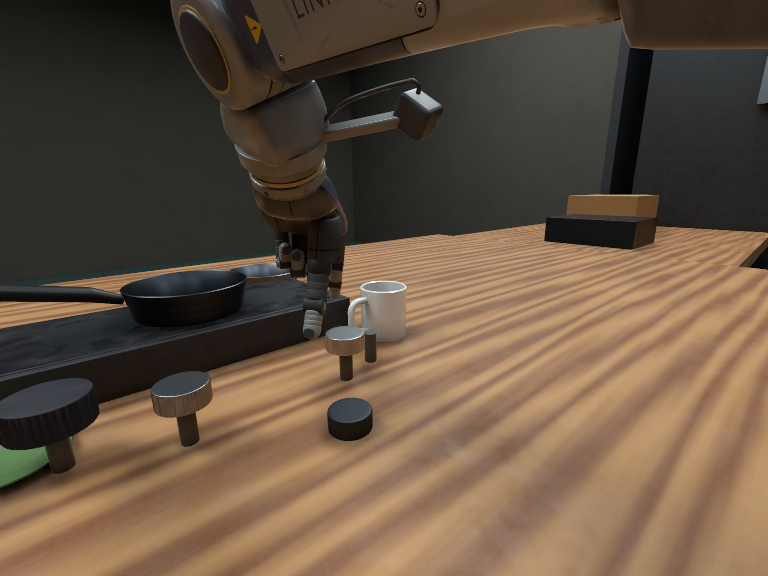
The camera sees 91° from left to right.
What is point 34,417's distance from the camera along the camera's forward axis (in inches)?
12.10

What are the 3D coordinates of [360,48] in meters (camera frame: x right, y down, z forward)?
(-0.009, -0.090, 0.141)

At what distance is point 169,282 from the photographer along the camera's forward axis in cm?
65.9

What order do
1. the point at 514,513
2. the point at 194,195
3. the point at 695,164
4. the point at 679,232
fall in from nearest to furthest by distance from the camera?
the point at 514,513 < the point at 679,232 < the point at 695,164 < the point at 194,195

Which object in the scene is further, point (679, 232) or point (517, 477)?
point (679, 232)

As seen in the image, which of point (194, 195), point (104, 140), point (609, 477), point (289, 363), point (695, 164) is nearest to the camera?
point (609, 477)

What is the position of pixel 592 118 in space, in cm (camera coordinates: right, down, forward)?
(249.6, -202.9, 449.5)

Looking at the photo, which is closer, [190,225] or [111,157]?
[111,157]

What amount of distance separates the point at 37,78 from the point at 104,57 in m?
0.834

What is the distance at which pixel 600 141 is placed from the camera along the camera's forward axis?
447.4 centimetres

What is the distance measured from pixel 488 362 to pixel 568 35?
547.9cm

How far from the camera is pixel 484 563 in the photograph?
261 mm

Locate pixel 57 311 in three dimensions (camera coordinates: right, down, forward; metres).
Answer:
(-0.709, 0.051, 0.815)

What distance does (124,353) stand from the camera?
46.6 centimetres

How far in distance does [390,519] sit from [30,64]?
22.318 ft

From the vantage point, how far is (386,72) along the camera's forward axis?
6.834 metres

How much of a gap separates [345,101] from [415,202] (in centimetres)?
678.9

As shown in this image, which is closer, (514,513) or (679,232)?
(514,513)

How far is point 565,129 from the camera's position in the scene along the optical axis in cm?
474.0

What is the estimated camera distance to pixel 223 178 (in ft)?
20.840

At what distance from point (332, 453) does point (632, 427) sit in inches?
12.69

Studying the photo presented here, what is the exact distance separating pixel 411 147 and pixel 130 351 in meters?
6.795

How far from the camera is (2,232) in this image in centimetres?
472.9
